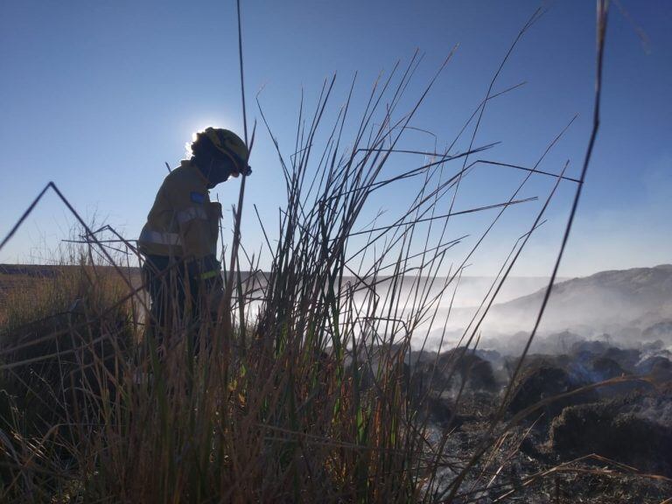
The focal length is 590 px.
The camera's distance to point <181, 181> comes out to three hundred twenty-two centimetres.
The yellow helmet at <230, 147> and the yellow protective jacket at <182, 218> are fifty-two centimetres apart.
From where the picture was taken, the firefighter is about three hundred seven centimetres away.
The yellow helmet appears at a camera distance of three hundred twenty-six centimetres.
Looking at the yellow protective jacket and point <558, 381>, what sits nearer the lens is the yellow protective jacket.
In this photo, of point <171, 194> and point <276, 295>, the one closer to the camera is point <276, 295>.
The real-world distance between the firefighter at <188, 236> and point <558, 381> is approximately two hundred fifty-five centimetres.
